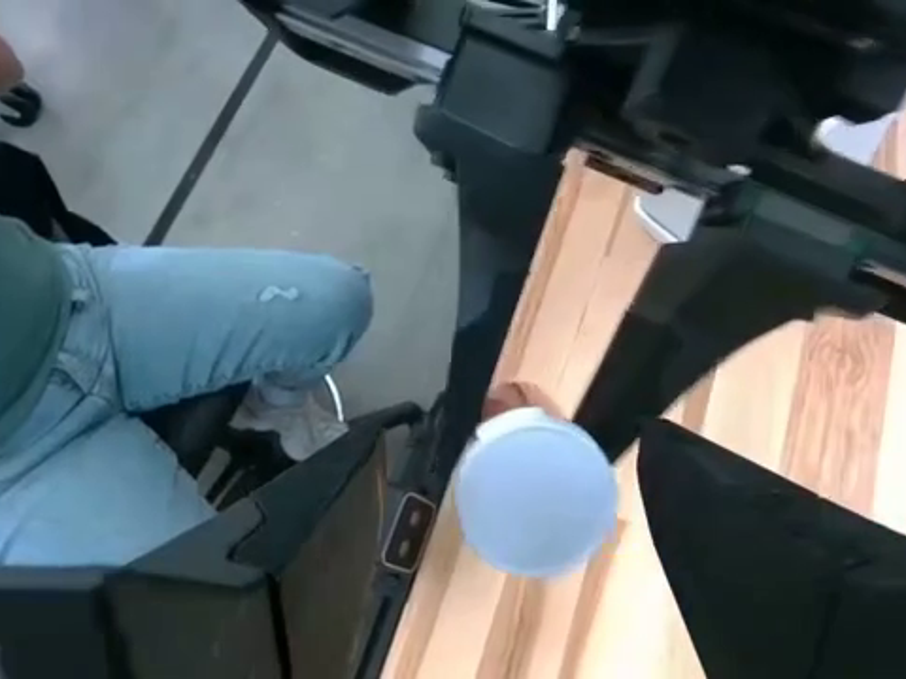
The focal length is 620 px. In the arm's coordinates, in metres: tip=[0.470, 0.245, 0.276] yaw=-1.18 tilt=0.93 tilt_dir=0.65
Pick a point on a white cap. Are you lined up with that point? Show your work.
White cap: pixel (535, 495)
Spot straight below the gripper: (528, 459)
Gap right in the picture ≈ -0.001 m
Gap up in the picture ≈ -0.005 m
Picture right, in the arm's axes = (cos(yaw), sin(yaw)) = (cos(-1.18), sin(-1.18)) = (0.381, -0.925)
Picture up, in the arm's axes = (-sin(yaw), cos(yaw)) = (0.925, 0.381)
Move = gap right × picture right + gap up × picture up = -0.001 × (0.381, -0.925) + (-0.005) × (0.925, 0.381) = (-0.005, -0.001) m
Target = tip + move = (0.470, 0.245) + (-0.005, -0.001) = (0.465, 0.244) m
Length of the move = √((-0.005)² + (-0.001)²) = 0.005 m
Lined up (within 0.02 m)? 0.005 < 0.02, so yes
